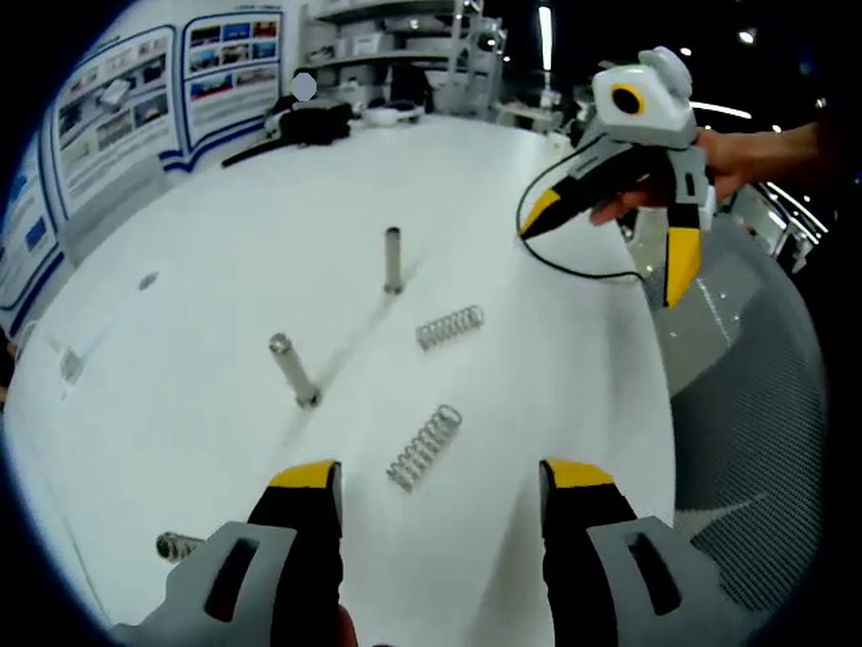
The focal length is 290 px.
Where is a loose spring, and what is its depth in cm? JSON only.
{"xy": [424, 446], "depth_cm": 15.4}
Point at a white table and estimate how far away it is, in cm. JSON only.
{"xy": [579, 363], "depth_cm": 20.4}
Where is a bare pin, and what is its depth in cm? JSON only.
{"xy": [290, 372], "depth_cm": 13.5}
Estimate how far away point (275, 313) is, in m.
0.21
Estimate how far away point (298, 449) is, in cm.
14.4
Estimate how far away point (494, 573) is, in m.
0.11
